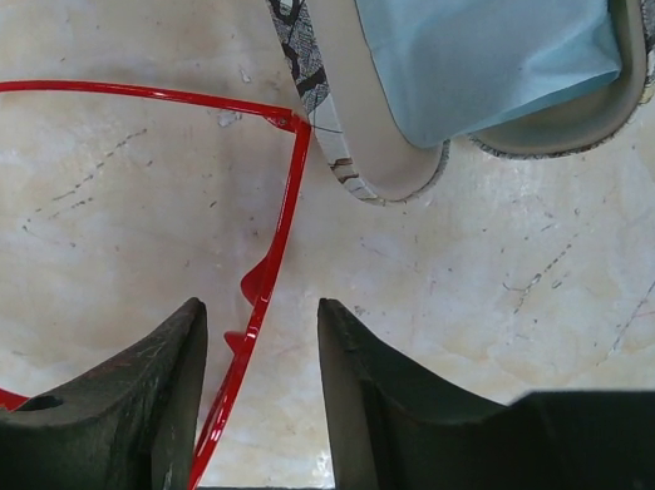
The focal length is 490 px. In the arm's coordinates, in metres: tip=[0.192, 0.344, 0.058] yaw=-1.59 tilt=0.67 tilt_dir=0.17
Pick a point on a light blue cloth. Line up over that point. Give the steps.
Light blue cloth: at (487, 30)
Going straight down, the gripper lands at: (282, 268)
Error right in the image ≈ 0.060 m
Error up in the image ≈ 0.080 m
Image right, in the arm's axes = (cos(yaw), sin(yaw)) = (cos(-1.59), sin(-1.59)) = (-0.019, -1.000)
Image up, in the arm's axes = (-sin(yaw), cos(yaw)) = (1.000, -0.019)
Move = error right · image right + error up · image up = 0.060 · (-0.019, -1.000) + 0.080 · (1.000, -0.019) = (0.079, -0.062) m
New position = tip + move = (0.192, 0.344) + (0.079, -0.062) = (0.271, 0.282) m
Distance to move = √(0.079² + (-0.062)²) = 0.100 m
Lined up already (within 0.02 m)? 0.100 ≥ 0.02, so no
